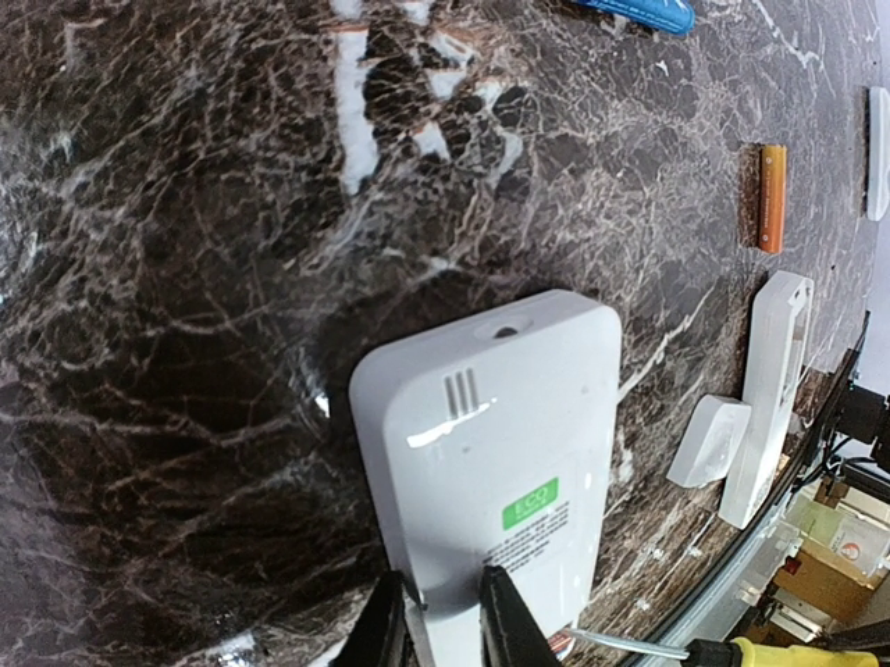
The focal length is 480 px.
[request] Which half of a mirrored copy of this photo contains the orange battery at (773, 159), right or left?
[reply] left
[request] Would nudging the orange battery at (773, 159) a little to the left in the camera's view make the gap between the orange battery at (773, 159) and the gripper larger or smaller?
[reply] smaller
